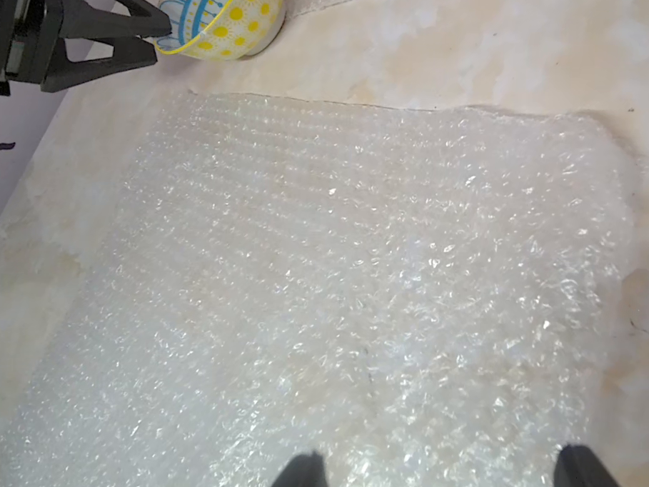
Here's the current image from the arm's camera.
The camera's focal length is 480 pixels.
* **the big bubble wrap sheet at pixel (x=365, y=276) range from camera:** 25.1 centimetres
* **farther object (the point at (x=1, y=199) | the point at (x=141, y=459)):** The point at (x=1, y=199)
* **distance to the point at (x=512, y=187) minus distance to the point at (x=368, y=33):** -11.8 centimetres
